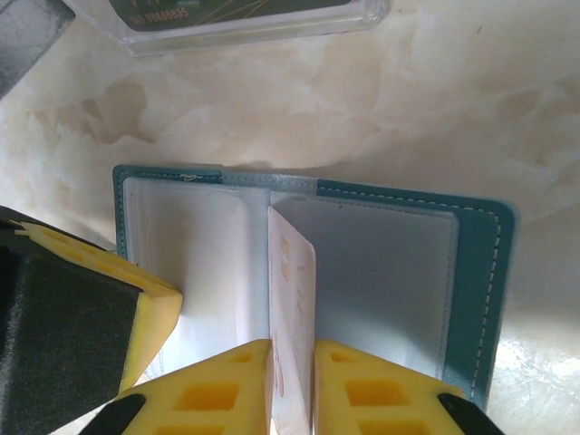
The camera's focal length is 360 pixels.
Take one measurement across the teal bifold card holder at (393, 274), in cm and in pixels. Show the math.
Physical size ≈ 13.1 cm
Edges: (156, 274), (501, 316)
Size in the image = √((501 - 156)² + (316 - 274)²) = 348 px
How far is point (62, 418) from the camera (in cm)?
10.3
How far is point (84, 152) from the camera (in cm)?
17.1
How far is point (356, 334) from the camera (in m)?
0.13
